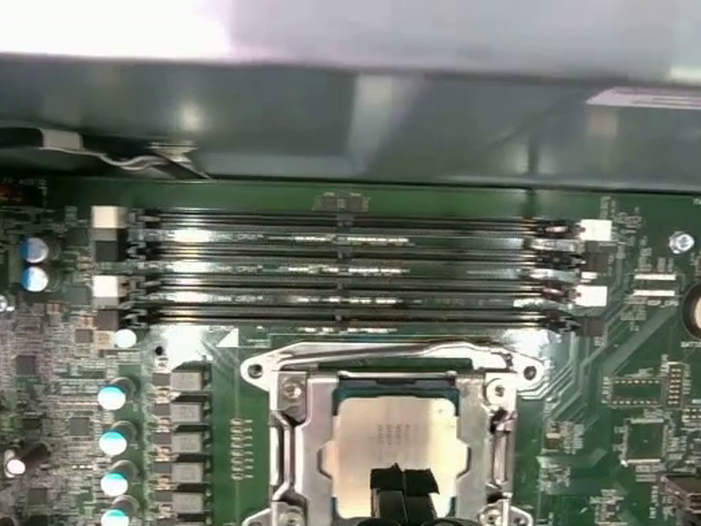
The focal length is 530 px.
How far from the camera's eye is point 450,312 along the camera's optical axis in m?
0.182

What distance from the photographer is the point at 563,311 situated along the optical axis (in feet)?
0.581

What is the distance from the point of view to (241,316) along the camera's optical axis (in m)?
0.180

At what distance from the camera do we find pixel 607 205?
183mm

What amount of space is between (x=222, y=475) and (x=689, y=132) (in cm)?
16.9

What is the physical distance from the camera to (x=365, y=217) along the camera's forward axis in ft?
0.587

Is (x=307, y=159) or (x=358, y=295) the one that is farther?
(x=358, y=295)

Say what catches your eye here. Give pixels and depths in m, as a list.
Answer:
- cpu (389, 429): 0.176 m

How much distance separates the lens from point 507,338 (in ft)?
0.601

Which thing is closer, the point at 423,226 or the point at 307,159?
the point at 307,159

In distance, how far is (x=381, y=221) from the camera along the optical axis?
0.179 metres

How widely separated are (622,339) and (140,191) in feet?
0.571

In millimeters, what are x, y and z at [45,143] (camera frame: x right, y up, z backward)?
(-72, 28, -129)

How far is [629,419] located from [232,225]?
15.7cm

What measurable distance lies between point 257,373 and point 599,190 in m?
0.131

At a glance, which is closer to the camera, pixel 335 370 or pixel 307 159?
pixel 307 159

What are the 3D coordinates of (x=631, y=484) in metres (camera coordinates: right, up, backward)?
(0.105, -0.083, -0.189)

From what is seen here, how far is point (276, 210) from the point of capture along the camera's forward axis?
17.8 cm
